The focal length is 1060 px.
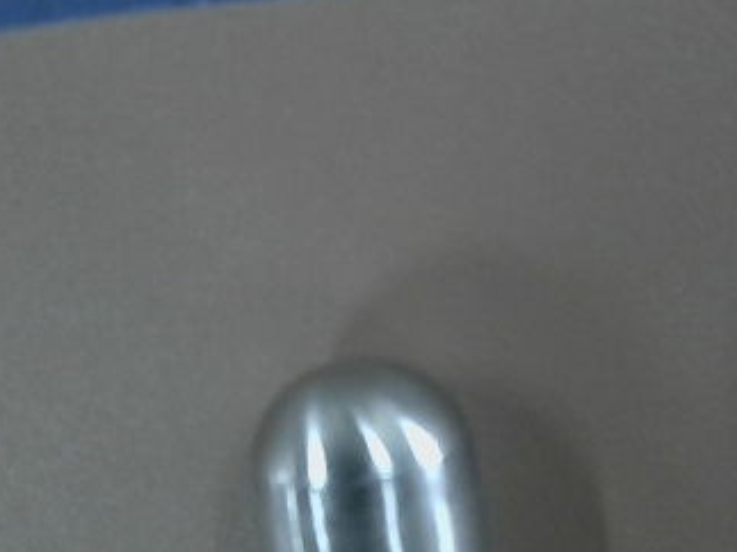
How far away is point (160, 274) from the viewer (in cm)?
12.5

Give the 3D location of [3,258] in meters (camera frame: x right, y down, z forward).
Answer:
(-0.042, -0.002, 0.127)

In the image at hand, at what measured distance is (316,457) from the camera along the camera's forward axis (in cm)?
11.2

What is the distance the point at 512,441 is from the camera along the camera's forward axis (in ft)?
0.409

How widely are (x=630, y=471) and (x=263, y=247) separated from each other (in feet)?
0.166

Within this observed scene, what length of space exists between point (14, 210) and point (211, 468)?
0.038m

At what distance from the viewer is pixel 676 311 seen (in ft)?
0.389

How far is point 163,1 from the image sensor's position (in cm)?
11.8

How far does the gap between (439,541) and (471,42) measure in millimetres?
54

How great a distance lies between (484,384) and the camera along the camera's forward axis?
12.3 centimetres

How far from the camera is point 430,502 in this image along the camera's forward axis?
0.113 m

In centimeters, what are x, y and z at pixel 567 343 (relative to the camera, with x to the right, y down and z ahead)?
(2.3, 0.8, 12.1)

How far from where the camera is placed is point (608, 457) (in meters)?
0.124

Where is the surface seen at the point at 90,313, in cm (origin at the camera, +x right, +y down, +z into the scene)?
(-3.3, 0.5, 12.8)

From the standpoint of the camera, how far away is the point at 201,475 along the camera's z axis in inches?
5.16

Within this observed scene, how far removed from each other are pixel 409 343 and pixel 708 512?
0.042 meters

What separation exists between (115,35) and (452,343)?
1.97 inches
